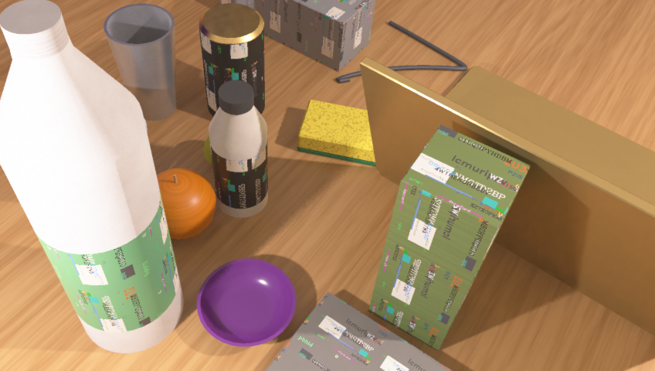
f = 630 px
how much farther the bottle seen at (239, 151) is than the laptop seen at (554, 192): 0.088 m.
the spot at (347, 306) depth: 0.560 m.
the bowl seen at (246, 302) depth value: 0.569 m.
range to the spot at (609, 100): 0.785 m.
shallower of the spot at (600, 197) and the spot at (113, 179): The spot at (113, 179).
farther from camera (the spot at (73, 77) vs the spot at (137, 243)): The spot at (137, 243).
